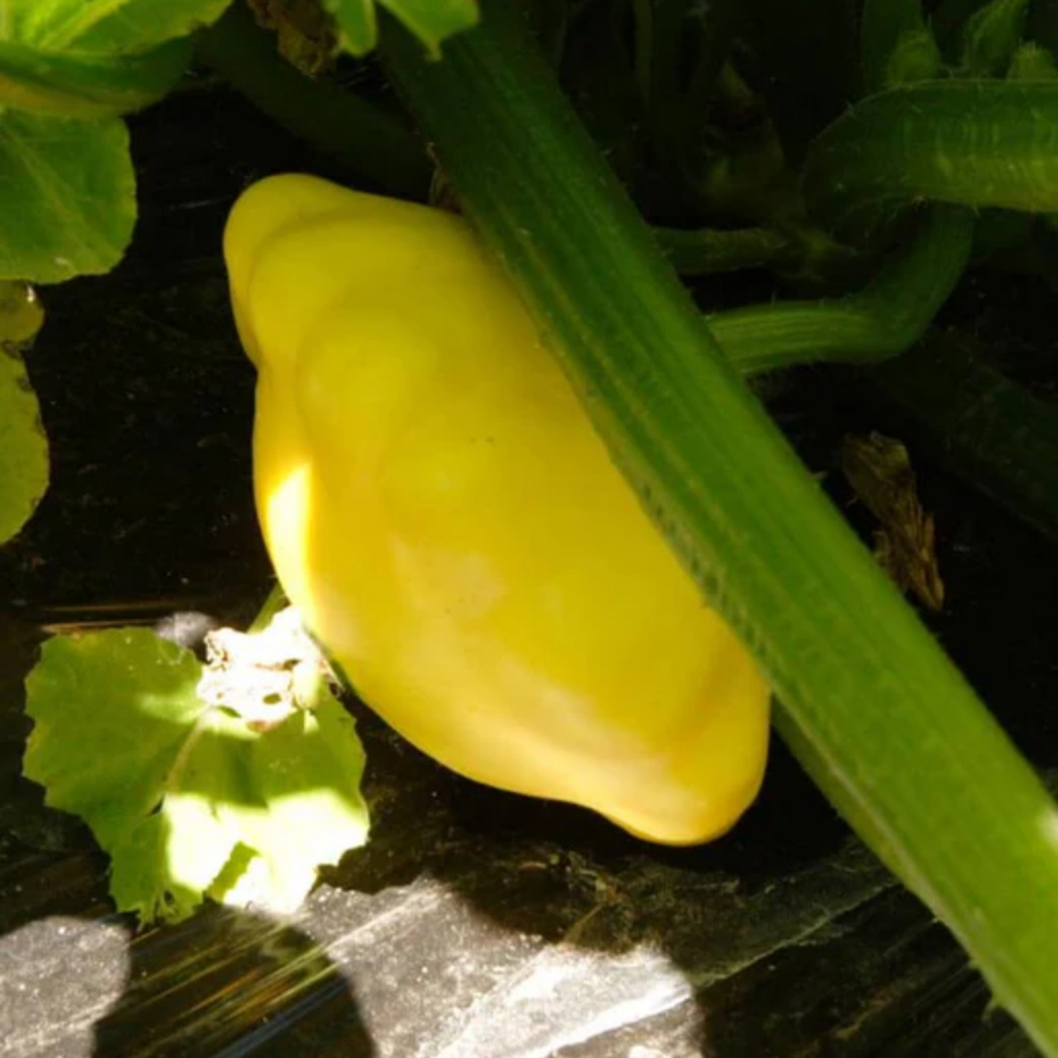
The physical width of the small green leaf seen at (191, 775) comes out to 6.3 cm.
From the lens, the small green leaf seen at (191, 775) is about 49.3 cm away.
The range from the camera to the pattypan squash seen at (474, 524) is 44.5 cm.
The estimate for the length of the pattypan squash seen at (474, 524) is 12.9 cm.
